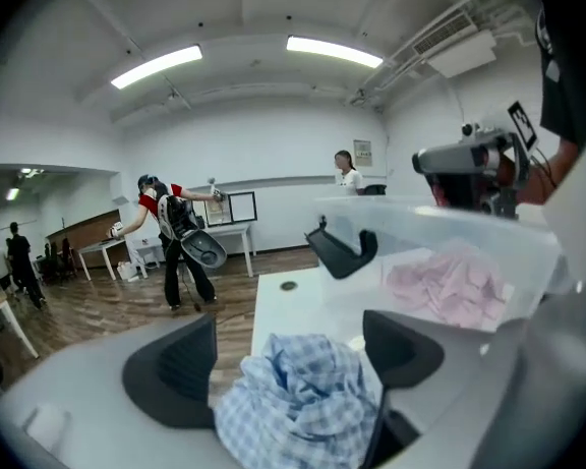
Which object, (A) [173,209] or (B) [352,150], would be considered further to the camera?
(B) [352,150]

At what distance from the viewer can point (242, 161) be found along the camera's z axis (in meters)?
2.460

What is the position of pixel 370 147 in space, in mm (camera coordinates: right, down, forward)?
(1623, -1822, 2766)

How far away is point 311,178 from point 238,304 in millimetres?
2427

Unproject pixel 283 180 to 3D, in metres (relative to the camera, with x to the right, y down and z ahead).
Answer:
(-0.174, -0.994, 2.727)

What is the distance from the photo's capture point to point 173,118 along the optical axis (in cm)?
196.9

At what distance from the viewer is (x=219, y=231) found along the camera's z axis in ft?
6.128

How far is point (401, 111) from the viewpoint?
2.155m

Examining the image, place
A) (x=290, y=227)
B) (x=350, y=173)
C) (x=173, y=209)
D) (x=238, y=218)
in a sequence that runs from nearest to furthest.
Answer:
1. (x=173, y=209)
2. (x=350, y=173)
3. (x=238, y=218)
4. (x=290, y=227)

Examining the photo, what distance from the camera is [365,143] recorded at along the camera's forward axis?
273.5 cm

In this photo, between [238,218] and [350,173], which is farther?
[238,218]

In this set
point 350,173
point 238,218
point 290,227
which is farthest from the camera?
point 290,227

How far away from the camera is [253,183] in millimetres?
2648

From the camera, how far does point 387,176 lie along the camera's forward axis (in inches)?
117.30

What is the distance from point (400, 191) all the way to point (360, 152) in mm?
1132

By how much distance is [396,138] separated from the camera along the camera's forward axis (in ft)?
8.234

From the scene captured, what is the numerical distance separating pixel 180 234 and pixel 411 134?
3831mm

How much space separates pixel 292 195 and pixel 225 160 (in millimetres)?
1373

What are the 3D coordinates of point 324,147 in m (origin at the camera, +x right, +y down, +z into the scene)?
(0.587, -1.642, 2.634)

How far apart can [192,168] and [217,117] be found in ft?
3.317

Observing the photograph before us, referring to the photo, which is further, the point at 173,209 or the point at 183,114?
the point at 183,114

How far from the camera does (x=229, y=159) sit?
2405 millimetres

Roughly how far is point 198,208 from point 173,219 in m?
1.588
